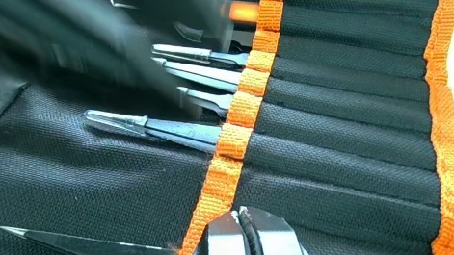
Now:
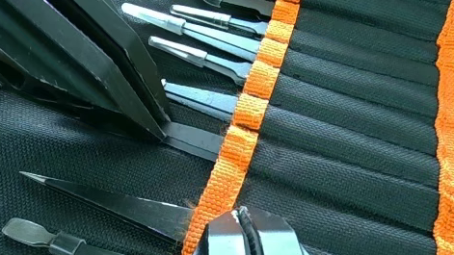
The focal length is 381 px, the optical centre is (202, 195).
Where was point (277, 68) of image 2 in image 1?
[259, 97]
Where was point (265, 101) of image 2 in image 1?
[249, 129]
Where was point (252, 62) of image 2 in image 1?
[233, 93]
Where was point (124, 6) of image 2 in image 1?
hidden
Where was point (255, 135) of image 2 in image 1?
[240, 165]
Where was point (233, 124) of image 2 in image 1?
[216, 155]
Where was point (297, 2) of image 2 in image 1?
[277, 30]
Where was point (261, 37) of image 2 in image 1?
[242, 68]
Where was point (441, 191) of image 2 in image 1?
[443, 209]
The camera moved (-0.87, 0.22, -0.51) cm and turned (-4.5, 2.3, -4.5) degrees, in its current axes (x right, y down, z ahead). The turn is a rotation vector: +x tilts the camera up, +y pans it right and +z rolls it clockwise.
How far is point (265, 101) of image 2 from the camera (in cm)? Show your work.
In image 1: (249, 129)
Lens distortion: small
With the camera's turn undone = (249, 129) rotated by (4.5, -2.3, 4.5) degrees = (240, 101)
Parallax in x = 240 − 265 = -25 px
Pixels from centre = 240 − 202 = 38 px
Depth = (focal length × move right − pixels from centre × move ahead) ÷ parallax = (381 × (-0.87) − 38 × (-0.51)) ÷ (-25) = (-331.47 − (-19.38)) ÷ (-25) = -312.09 ÷ (-25) = 12.5 cm
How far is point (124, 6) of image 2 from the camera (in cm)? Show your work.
In image 1: hidden, so can't triangulate
Depth by eye ≈ 15.0 cm
